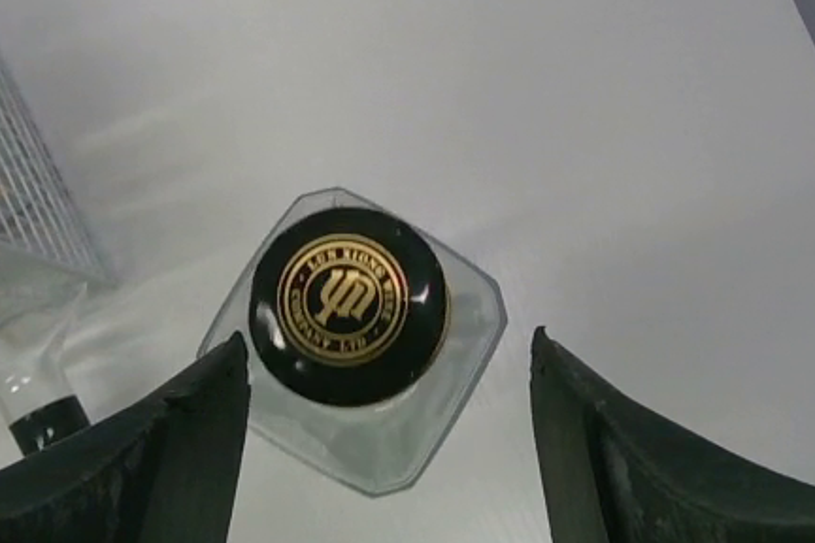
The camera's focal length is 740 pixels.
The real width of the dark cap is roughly 28 mm.
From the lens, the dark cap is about 103 mm away.
